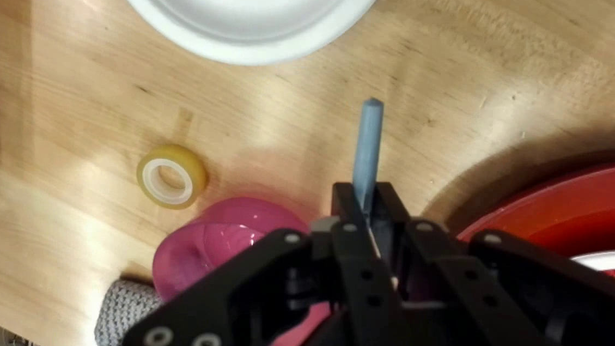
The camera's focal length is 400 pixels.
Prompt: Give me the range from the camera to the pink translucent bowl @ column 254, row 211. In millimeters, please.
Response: It's about 255 mm away.

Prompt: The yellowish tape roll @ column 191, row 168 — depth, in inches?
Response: 10.3 in.

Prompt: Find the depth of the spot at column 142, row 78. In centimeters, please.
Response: That's 24.7 cm.

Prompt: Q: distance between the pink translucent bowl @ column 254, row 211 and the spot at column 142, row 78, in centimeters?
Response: 10.9 cm or so.

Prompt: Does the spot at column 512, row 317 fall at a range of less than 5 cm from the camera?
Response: No.

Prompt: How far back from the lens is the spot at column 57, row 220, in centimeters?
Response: That's 32.8 cm.

